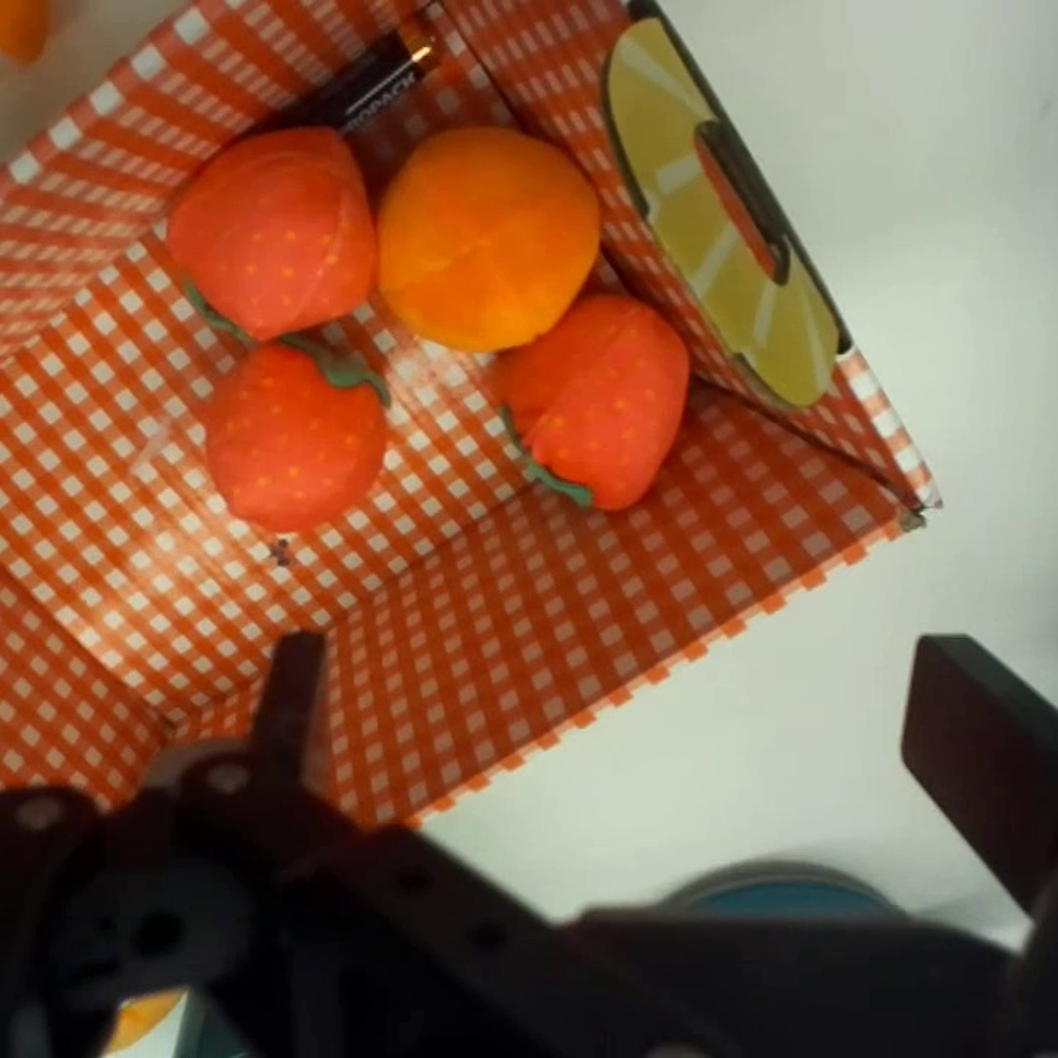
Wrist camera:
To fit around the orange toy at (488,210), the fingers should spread 5.5 cm.
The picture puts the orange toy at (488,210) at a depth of 26.3 cm.
